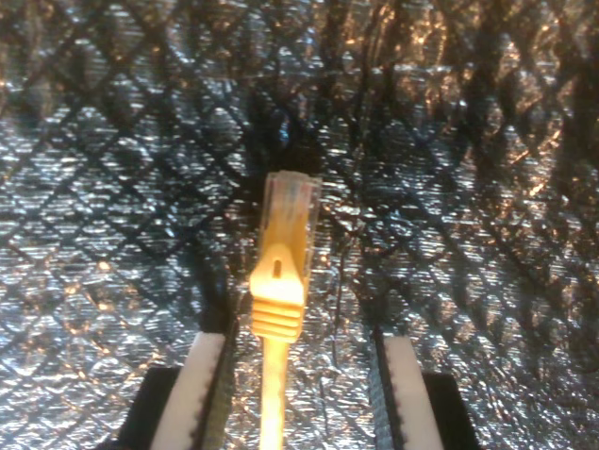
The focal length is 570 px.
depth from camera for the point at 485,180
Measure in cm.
13.0 cm

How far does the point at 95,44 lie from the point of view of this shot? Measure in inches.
4.2 in

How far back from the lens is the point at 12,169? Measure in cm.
11.5 cm

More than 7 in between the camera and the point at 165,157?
no

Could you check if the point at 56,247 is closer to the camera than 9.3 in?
yes

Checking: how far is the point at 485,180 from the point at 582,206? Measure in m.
0.026 m

